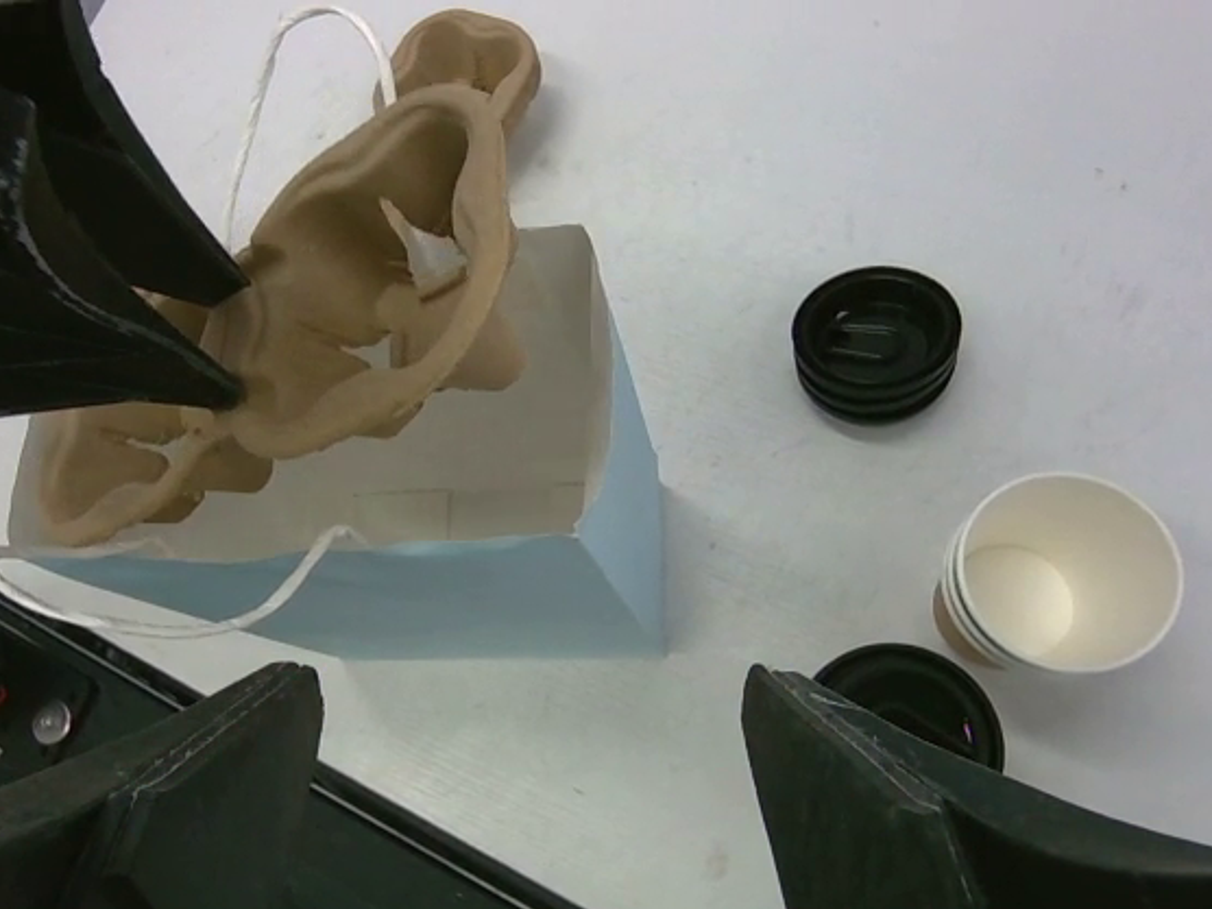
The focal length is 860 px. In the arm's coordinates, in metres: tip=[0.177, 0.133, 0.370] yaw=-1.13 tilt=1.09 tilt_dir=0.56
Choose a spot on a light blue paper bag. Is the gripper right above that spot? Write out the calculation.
Light blue paper bag: pixel (508, 511)
Where the gripper would land: (668, 683)
Offset right in the image ≈ -0.098 m
Offset up in the image ≈ 0.110 m
Image right, in the arm's axes = (cos(yaw), sin(yaw)) = (cos(-1.13), sin(-1.13)) = (0.427, -0.904)
Image up, in the arm's axes = (-sin(yaw), cos(yaw)) = (0.904, 0.427)
Move = offset right × image right + offset up × image up = -0.098 × (0.427, -0.904) + 0.110 × (0.904, 0.427) = (0.058, 0.136) m
Target = tip + move = (0.177, 0.133) + (0.058, 0.136) = (0.235, 0.269) m
Distance to move = √(0.058² + 0.136²) = 0.148 m
Lined up (within 0.02 m)? 0.148 ≥ 0.02, so no
